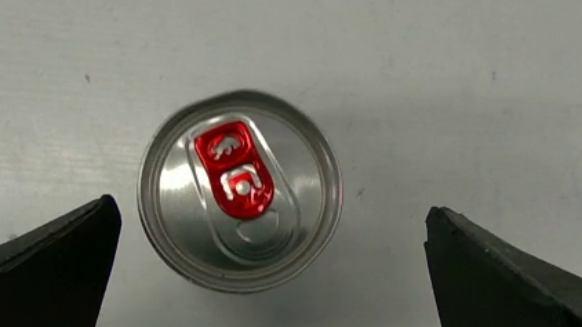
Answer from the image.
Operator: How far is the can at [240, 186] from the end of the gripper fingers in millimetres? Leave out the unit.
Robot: 20
